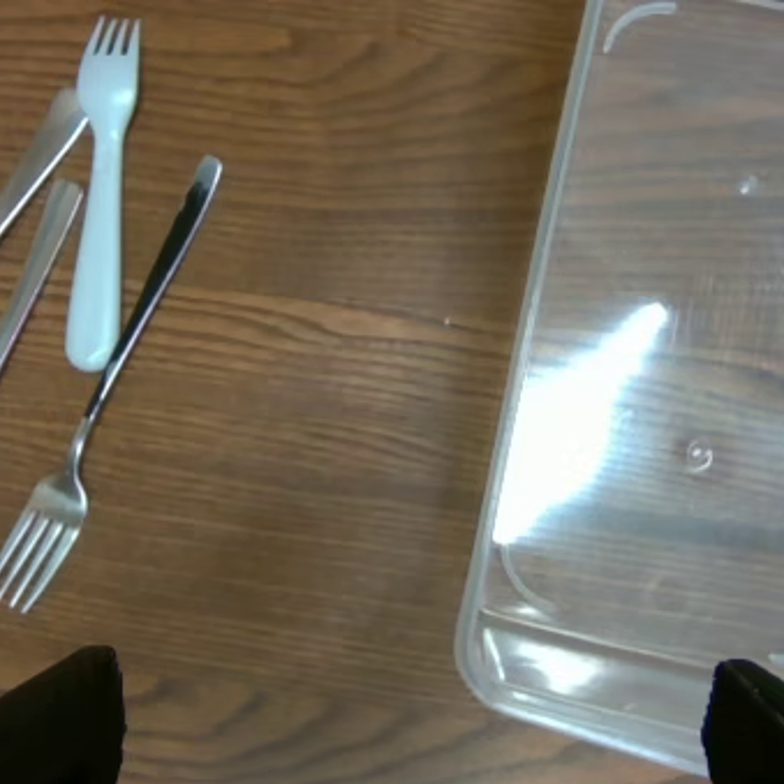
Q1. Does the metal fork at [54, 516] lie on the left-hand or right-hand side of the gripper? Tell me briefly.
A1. Measured against the claw, the metal fork at [54, 516] lies left.

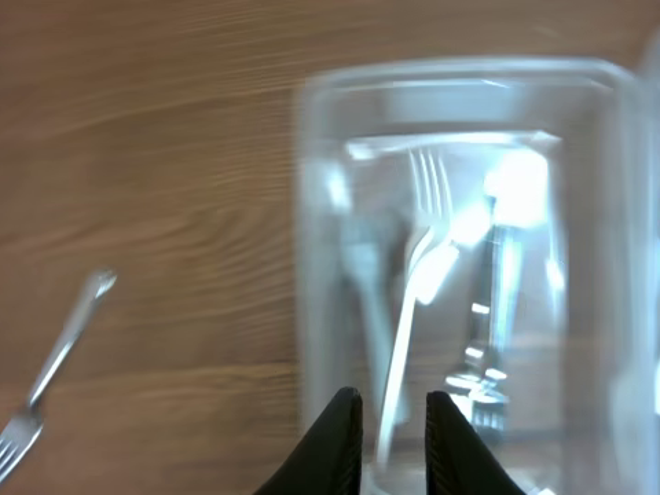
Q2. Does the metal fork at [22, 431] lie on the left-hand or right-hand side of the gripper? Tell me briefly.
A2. Measured against the claw, the metal fork at [22, 431] lies left.

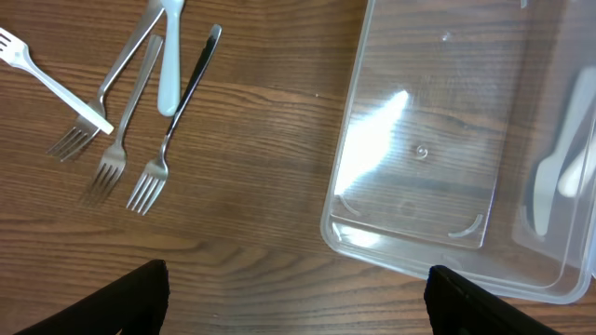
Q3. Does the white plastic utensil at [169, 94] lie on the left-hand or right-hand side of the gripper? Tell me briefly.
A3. Measured against the claw, the white plastic utensil at [169, 94] lies left.

